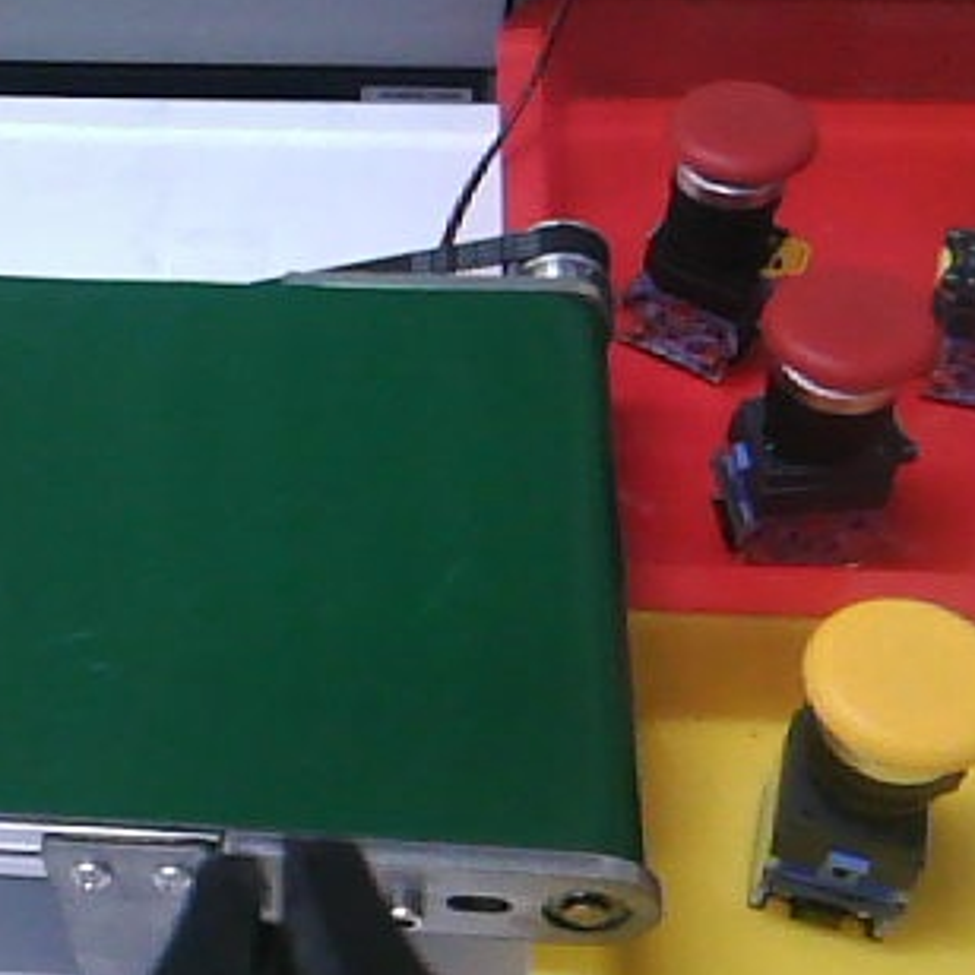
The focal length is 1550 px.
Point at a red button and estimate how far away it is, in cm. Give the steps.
Pixel: (735, 131)
Opposite edges: (672, 132), (815, 132)
Size in pixels = 815 - 672 = 143 px
True size ~ 3.5 cm
Distance = focal length * true size / size in pixels = 1550 * 3.5 / 143 = 37.9 cm
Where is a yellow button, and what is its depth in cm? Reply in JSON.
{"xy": [913, 691], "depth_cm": 29.0}
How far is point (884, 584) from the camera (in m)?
0.365
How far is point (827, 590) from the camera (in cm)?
36.3
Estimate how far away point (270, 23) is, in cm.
53.3
